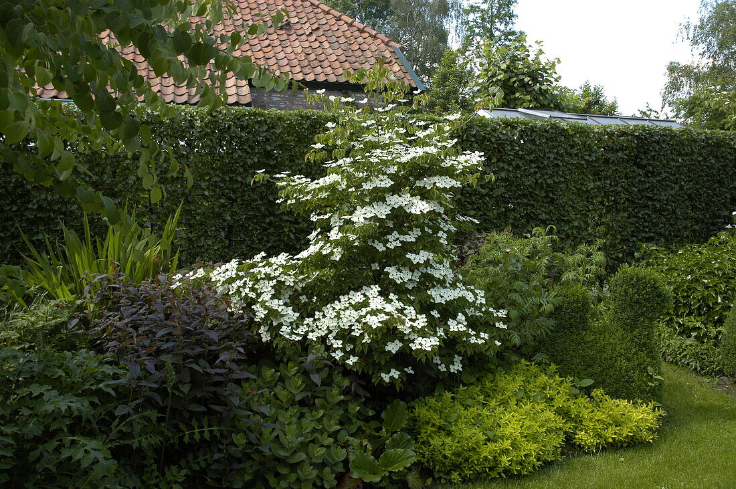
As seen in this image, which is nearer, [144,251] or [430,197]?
[430,197]

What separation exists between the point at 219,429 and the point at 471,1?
110 feet

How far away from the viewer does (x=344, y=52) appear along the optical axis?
10781 millimetres

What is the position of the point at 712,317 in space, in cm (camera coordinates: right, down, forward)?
(355, 75, 563)

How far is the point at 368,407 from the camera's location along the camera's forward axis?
3.69m

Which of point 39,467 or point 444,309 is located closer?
point 39,467

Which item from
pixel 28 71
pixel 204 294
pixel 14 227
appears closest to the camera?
pixel 28 71

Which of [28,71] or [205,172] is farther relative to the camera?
[205,172]

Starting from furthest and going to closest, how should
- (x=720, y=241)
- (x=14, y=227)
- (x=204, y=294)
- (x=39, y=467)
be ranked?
(x=720, y=241), (x=14, y=227), (x=204, y=294), (x=39, y=467)

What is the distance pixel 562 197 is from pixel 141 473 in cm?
592

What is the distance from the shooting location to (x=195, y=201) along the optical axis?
5672mm

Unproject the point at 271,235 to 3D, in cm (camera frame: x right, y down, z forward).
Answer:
(-104, -10, 596)

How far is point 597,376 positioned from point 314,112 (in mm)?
3832

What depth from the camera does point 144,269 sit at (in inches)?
156

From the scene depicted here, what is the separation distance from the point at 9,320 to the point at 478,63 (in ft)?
35.6

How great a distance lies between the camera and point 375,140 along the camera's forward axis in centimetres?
403

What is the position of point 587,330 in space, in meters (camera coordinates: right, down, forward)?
(1.80, 0.70, 4.49)

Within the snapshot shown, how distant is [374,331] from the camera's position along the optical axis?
334cm

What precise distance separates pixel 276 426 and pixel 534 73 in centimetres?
1013

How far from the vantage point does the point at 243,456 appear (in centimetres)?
301

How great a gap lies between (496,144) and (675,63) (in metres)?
26.9

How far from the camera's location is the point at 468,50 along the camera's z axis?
2769 centimetres

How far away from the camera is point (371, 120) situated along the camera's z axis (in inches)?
158
